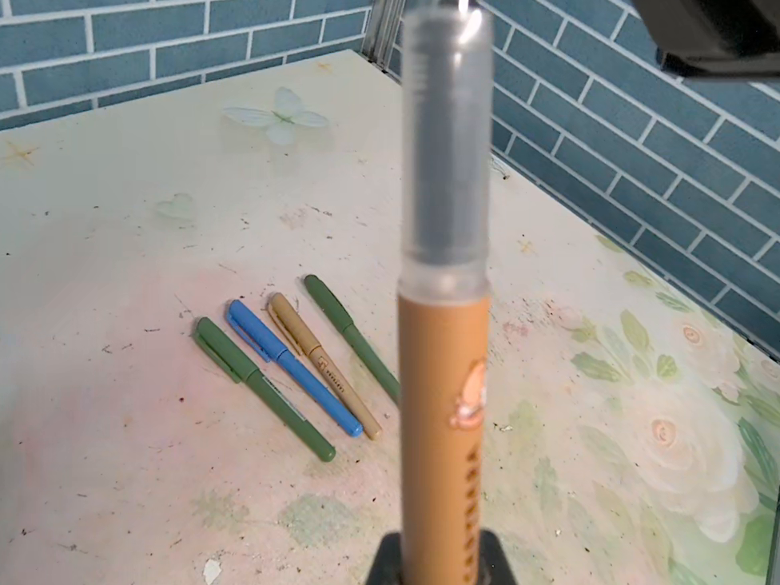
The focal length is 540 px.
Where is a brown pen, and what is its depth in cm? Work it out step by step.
Location: (298, 334)
Edges: (269, 299), (376, 437)
Apparent size = √((376 − 269)² + (437 − 299)²) = 175 px
Physical size ≈ 13.2 cm
Distance = focal length × physical size / apparent size = 540 × 13.2 / 175 = 40.7 cm
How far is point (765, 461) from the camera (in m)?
0.502
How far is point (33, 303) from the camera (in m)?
0.372
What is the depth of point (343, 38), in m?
0.768
